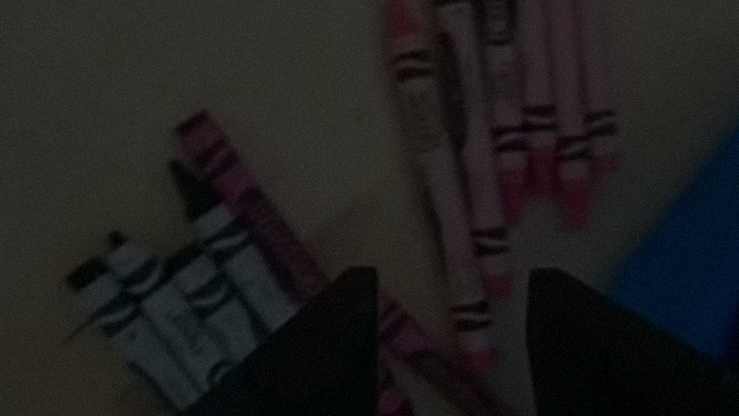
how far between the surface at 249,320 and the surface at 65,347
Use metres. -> About 0.038 metres.
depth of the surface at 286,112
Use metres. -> About 0.184 metres.
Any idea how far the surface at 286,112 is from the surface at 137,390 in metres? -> About 0.069 metres.
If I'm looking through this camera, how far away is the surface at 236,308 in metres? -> About 0.175 metres.
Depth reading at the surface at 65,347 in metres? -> About 0.169 metres.
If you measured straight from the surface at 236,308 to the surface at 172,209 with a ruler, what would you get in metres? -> About 0.026 metres.
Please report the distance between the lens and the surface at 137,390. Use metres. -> About 0.174 metres.
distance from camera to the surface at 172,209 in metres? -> About 0.176 metres.
